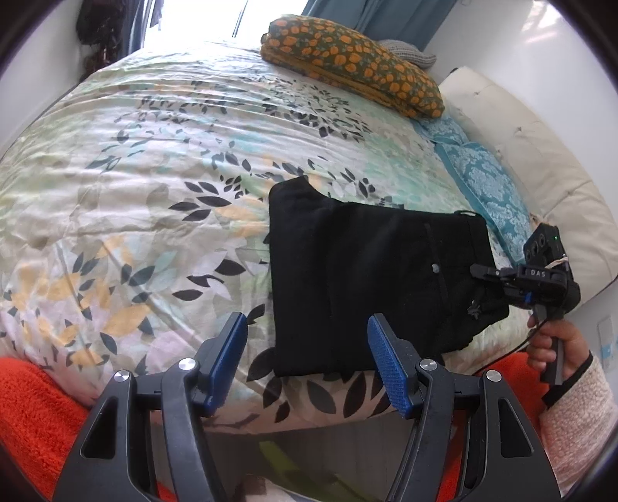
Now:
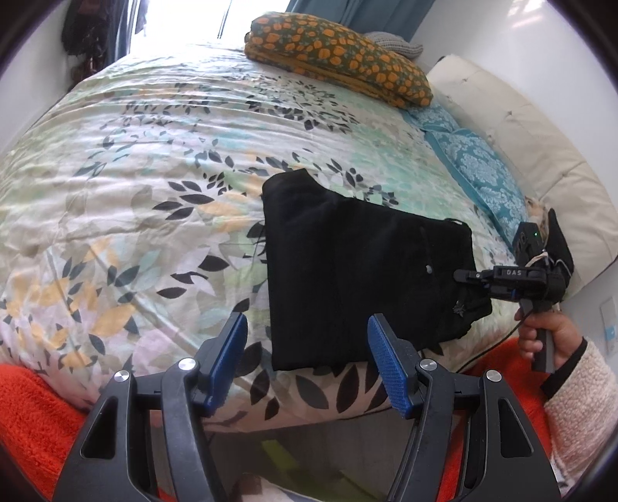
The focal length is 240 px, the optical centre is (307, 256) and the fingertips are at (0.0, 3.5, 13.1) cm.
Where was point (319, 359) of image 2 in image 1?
[323, 363]
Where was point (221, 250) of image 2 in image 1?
[238, 254]
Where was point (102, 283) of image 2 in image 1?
[115, 281]
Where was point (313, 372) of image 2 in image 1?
[323, 377]
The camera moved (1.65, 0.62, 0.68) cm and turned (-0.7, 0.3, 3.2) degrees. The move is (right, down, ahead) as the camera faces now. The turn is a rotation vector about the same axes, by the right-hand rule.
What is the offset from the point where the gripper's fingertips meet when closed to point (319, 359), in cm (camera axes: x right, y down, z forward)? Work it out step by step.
Same point in image 1: (323, 363)
Lens distortion: small
Corrected for the turn = (323, 363) rotated by (0.7, -0.3, -3.2) degrees = (327, 358)
Shift in x = 327 - 319 = 8 px, too small to triangulate
Depth by eye ≈ 20.6 cm
Right of the camera ≈ 1.2 cm
Down from the camera ≈ 9.5 cm
Offset = (right, down, depth) - fingertips = (1.2, 9.5, 20.6) - (0.0, 3.5, 13.1) = (1.2, 6.0, 7.5) cm
Between the fingers? no
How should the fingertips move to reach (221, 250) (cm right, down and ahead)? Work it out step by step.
Same point in image 1: (238, 254)
Lens distortion: too large to triangulate
Depth by eye ≈ 25.6 cm
Right of the camera ≈ -9.5 cm
Down from the camera ≈ -0.8 cm
Offset = (right, down, depth) - fingertips = (-9.5, -0.8, 25.6) - (0.0, 3.5, 13.1) = (-9.5, -4.3, 12.5) cm
Between the fingers? no
